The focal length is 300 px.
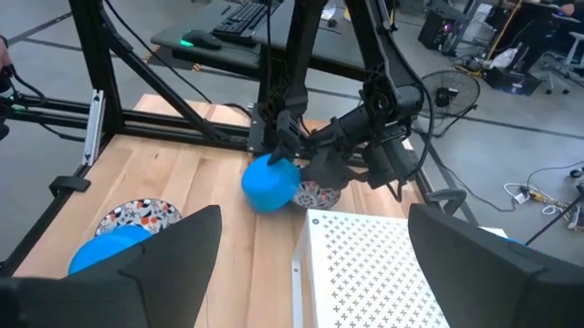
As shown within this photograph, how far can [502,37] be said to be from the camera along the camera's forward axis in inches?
164.19

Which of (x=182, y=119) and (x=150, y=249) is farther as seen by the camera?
(x=182, y=119)

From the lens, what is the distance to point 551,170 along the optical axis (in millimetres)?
2655

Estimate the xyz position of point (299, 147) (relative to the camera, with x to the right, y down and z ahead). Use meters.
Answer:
(0.018, -0.032, 0.502)

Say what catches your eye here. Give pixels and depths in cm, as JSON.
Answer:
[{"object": "bowl", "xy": [269, 185], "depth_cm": 53.1}]

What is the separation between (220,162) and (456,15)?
543.4 centimetres

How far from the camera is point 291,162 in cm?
54.3

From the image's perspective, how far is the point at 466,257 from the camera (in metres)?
0.08

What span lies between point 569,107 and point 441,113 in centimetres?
267.2

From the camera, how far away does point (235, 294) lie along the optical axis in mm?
451

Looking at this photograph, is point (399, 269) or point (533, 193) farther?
point (533, 193)

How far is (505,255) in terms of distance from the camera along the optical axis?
0.07 meters

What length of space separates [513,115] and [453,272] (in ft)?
14.05

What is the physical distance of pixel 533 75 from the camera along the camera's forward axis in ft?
14.03

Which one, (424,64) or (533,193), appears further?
(424,64)

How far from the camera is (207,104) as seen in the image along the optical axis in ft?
2.71

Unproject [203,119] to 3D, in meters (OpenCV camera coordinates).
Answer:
(-0.191, -0.103, 0.656)

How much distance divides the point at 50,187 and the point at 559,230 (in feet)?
9.26
